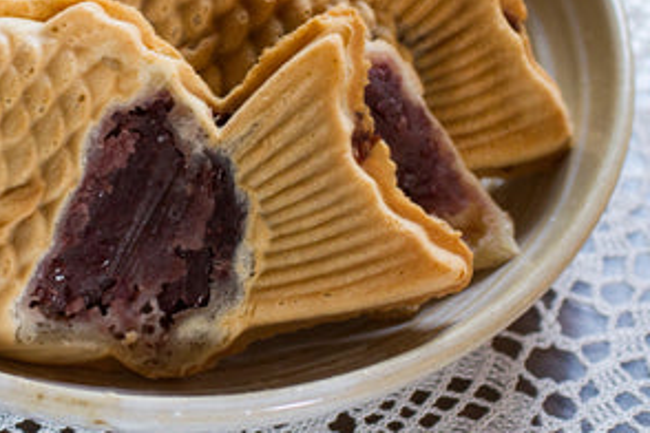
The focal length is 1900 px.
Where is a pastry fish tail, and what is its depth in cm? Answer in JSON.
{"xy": [330, 191], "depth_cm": 40.6}
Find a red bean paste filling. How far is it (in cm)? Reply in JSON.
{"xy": [142, 230], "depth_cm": 41.4}
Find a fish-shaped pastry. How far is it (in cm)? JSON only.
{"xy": [122, 186], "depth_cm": 41.1}
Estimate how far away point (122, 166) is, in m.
0.410
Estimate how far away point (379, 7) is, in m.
0.448
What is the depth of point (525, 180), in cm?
46.7
